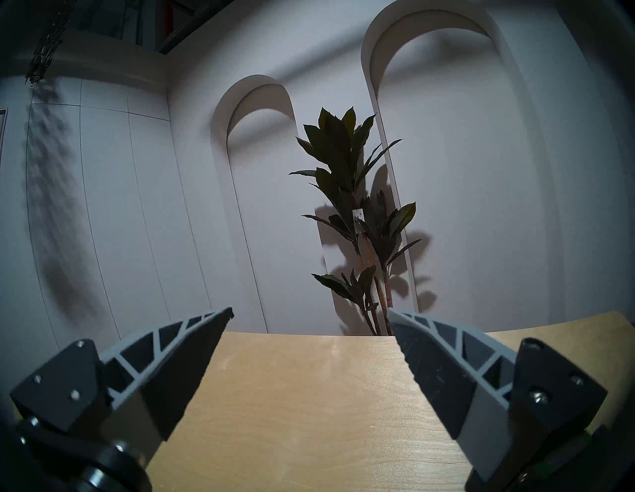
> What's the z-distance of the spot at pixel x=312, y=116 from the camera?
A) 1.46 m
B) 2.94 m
A
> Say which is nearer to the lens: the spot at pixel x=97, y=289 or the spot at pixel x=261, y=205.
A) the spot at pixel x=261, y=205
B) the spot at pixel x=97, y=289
B
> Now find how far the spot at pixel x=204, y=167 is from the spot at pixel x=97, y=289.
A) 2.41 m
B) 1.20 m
B
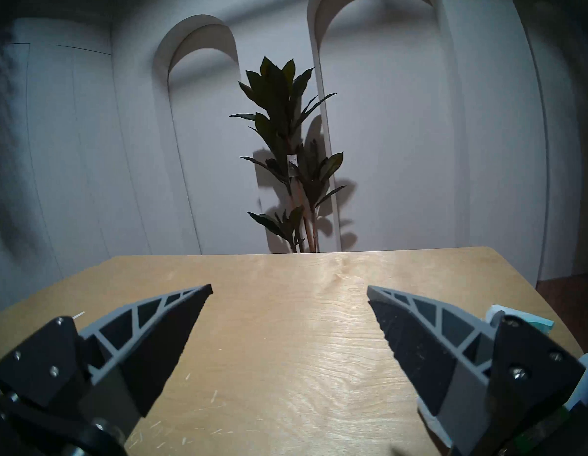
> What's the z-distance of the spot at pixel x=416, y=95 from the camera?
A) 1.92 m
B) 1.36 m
B
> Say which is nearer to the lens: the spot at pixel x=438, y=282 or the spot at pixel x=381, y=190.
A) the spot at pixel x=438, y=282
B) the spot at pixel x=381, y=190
A
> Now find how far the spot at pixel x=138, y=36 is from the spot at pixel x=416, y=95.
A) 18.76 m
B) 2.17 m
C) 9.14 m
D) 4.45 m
B
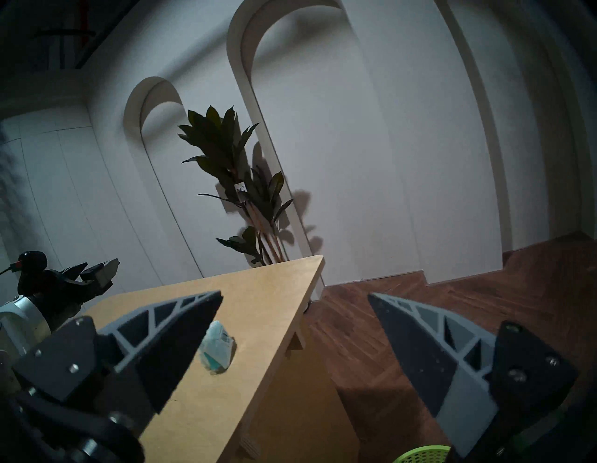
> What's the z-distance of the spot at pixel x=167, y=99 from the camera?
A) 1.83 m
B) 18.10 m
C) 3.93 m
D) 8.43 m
A
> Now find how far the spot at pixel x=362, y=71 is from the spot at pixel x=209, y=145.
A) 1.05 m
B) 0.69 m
A
